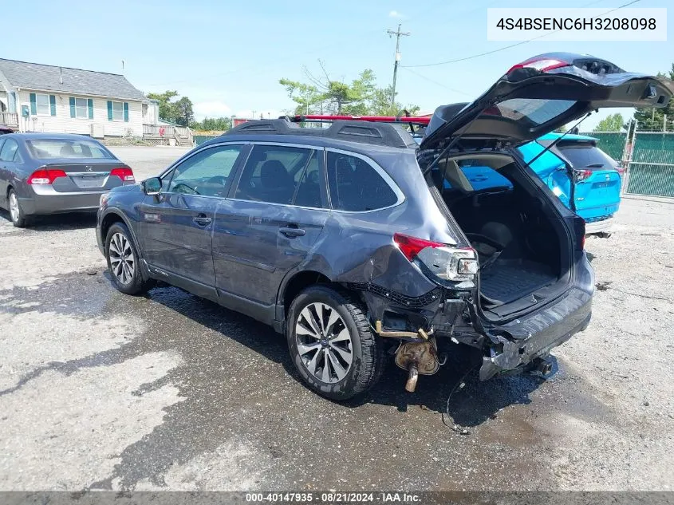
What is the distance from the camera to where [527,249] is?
14.7 ft

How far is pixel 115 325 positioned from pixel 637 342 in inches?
190

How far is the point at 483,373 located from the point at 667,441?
1.37m

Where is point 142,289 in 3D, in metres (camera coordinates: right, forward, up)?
(-2.07, 5.60, -0.39)

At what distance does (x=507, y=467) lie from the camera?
3025 millimetres

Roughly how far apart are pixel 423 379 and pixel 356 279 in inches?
47.8

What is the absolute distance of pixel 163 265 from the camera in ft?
16.6

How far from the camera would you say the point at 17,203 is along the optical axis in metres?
8.88

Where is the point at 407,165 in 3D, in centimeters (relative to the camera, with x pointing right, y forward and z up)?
(45, 335, 55)

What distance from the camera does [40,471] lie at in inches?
112

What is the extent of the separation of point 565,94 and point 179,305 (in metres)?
4.10

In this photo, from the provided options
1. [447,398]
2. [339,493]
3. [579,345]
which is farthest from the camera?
[579,345]

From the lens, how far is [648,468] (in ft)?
10.0

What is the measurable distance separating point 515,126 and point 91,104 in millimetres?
45326

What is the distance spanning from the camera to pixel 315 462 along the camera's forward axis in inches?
119

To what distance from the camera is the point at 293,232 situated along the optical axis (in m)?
3.71

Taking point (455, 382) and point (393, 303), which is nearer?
point (393, 303)

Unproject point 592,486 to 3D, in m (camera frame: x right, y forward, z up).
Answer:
(1.40, 2.90, -1.28)

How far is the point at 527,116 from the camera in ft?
11.8

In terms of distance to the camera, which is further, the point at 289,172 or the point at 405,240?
the point at 289,172

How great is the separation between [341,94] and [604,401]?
136ft

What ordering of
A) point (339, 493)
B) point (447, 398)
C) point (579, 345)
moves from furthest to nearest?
point (579, 345)
point (447, 398)
point (339, 493)

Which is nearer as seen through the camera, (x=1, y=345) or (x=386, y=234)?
(x=386, y=234)
